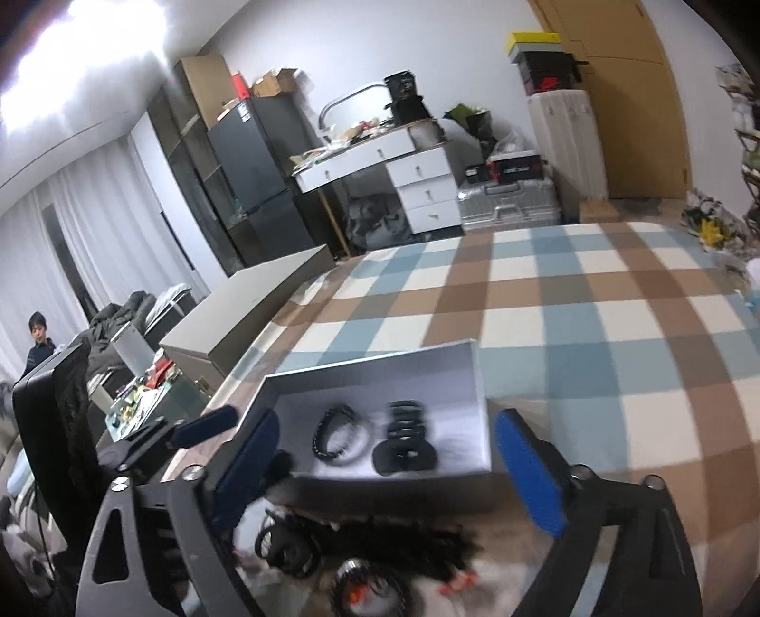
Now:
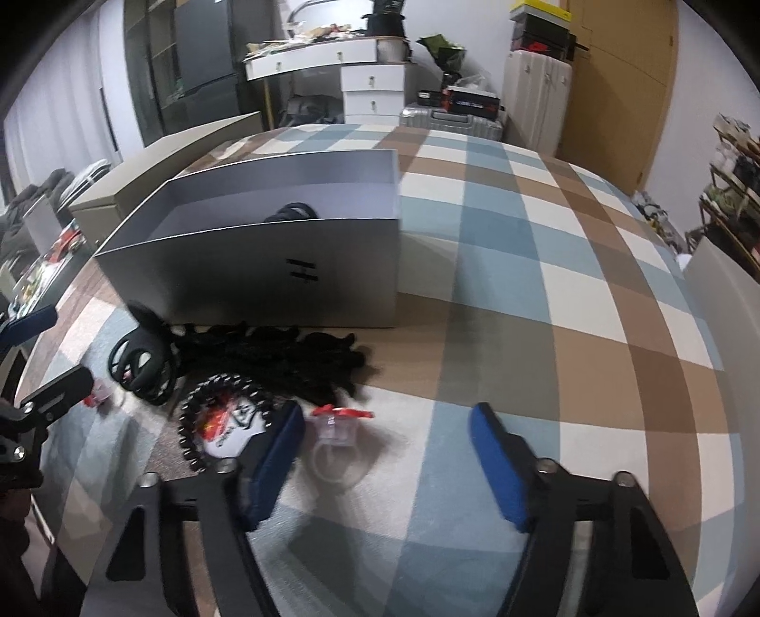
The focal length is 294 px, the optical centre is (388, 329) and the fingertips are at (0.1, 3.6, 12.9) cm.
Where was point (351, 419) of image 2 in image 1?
[464, 589]
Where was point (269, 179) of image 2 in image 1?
[367, 376]
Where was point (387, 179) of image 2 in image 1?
[471, 375]
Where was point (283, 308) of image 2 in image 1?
[401, 504]
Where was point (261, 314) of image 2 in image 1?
[384, 507]
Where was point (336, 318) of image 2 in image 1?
[446, 512]
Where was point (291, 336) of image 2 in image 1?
[412, 531]
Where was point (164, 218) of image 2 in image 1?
[274, 405]
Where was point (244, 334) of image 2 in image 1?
[372, 526]
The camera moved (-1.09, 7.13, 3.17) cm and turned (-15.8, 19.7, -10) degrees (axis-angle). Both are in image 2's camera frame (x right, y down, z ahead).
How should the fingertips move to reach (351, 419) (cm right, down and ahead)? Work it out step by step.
In image 1: (464, 589)
Lens distortion: too large to triangulate
Estimated depth: about 10.7 cm
Right of the camera = (x - centre x) * depth / focal length = (351 - 388) * 10.7 / 294 = -1.3 cm
Down from the camera = (y - centre y) * depth / focal length = (419 - 329) * 10.7 / 294 = 3.3 cm
From the fingertips = (right, down, depth) - fingertips = (-1.3, 3.3, 10.7) - (0.1, 3.6, 12.9) = (-1.4, -0.3, -2.2) cm
Between the fingers? yes
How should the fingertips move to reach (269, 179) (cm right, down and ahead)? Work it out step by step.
In image 1: (367, 376)
Lens distortion: too large to triangulate
Estimated depth: about 17.3 cm
Right of the camera: about -8.4 cm
Down from the camera: about -10.5 cm
From the fingertips = (right, down, depth) - fingertips = (-8.4, -10.5, 17.3) - (0.1, 3.6, 12.9) = (-8.5, -14.1, 4.4) cm
Between the fingers? no
